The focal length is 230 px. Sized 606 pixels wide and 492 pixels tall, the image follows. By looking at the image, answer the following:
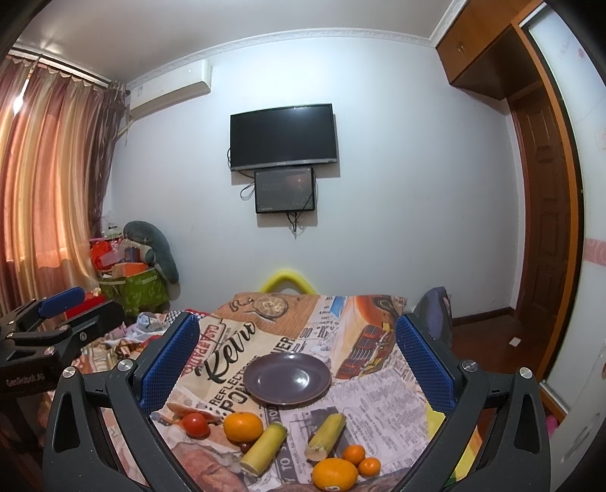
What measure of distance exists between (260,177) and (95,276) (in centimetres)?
149.1

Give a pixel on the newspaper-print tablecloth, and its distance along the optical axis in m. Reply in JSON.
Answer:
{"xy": [379, 390], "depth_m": 0.412}

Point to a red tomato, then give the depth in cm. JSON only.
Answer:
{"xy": [196, 425], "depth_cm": 28.5}

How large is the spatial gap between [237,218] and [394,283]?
1219 millimetres

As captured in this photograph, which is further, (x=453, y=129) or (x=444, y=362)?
(x=453, y=129)

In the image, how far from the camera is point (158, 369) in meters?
0.073

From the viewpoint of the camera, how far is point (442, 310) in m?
1.325

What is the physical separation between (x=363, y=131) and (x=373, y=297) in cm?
118.3

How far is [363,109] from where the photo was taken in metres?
1.411

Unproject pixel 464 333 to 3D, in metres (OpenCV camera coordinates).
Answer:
(1.349, 0.666, 1.440)

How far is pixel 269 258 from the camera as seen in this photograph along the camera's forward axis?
64.54 inches

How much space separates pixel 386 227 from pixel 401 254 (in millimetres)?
223

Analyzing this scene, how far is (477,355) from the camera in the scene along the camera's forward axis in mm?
1139

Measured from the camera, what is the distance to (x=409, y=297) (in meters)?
1.577

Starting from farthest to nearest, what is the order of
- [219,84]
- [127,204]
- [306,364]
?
[127,204]
[219,84]
[306,364]

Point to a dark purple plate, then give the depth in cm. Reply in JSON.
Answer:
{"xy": [287, 379], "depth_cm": 47.5}

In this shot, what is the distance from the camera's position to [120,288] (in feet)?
4.277

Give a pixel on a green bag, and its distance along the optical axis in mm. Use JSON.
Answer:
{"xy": [135, 290], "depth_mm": 1342}

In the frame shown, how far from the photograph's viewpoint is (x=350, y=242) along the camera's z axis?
1565mm

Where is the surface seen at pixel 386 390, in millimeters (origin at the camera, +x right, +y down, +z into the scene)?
(192, 298, 405)

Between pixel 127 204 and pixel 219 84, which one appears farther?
pixel 127 204
